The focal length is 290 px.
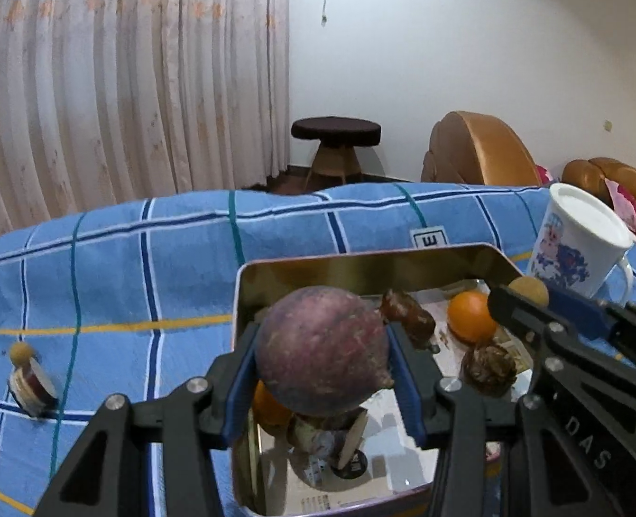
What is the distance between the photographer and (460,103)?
183.7 centimetres

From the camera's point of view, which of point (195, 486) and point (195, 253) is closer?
point (195, 486)

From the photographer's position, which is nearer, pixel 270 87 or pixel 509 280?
pixel 509 280

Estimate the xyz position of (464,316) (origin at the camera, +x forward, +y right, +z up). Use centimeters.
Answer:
(17.7, 9.9, -3.9)

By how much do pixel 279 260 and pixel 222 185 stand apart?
160.5 centimetres

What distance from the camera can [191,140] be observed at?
1264 mm

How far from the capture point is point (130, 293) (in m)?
0.192

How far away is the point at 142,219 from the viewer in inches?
8.12

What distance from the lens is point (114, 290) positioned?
19.0 centimetres

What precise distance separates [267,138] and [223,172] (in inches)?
22.58

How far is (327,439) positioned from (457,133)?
1.413 metres

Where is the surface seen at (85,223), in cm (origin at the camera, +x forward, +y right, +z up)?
(20.2, -21.4, 3.2)

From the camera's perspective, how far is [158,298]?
19.7 centimetres

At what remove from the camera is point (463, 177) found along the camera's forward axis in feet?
3.656

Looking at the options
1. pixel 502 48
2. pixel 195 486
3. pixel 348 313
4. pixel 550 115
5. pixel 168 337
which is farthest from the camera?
pixel 550 115

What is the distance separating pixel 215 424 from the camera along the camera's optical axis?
66 millimetres

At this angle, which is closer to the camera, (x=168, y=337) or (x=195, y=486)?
(x=195, y=486)

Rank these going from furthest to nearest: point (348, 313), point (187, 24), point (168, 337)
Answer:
point (187, 24) → point (168, 337) → point (348, 313)

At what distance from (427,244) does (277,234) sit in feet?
0.410

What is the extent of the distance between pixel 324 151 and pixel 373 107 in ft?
2.158

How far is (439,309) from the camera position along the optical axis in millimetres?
212

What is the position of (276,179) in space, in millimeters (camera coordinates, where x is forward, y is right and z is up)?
(2295, -343, 648)

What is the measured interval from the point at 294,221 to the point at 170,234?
9.8 centimetres
